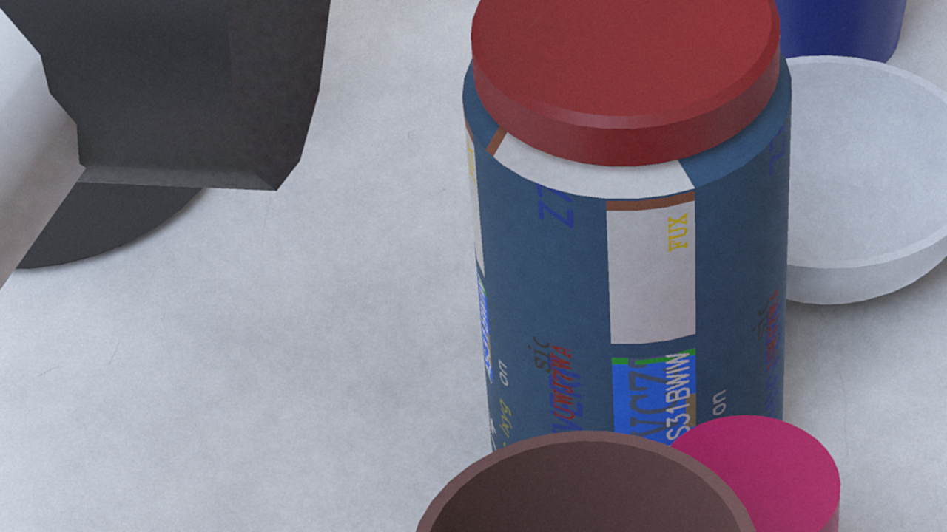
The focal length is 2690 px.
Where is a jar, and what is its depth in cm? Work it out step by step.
Location: (629, 213)
Opposite edges: (473, 225), (787, 225)
Apparent size = 787 - 473 = 314 px
Physical size: about 7.5 cm
Distance = focal length * physical size / apparent size = 2690 * 7.5 / 314 = 64.3 cm
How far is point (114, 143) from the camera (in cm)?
44.8
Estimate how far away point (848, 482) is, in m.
0.70
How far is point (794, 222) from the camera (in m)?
0.77
